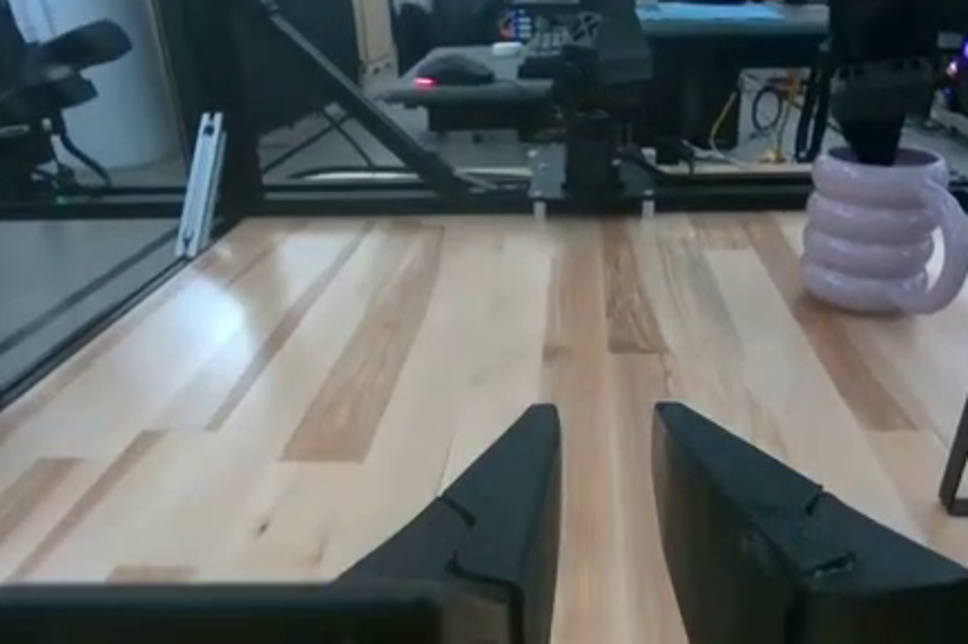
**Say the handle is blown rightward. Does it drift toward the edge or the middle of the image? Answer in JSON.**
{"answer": "the edge"}

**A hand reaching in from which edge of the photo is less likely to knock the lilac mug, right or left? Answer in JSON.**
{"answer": "left"}

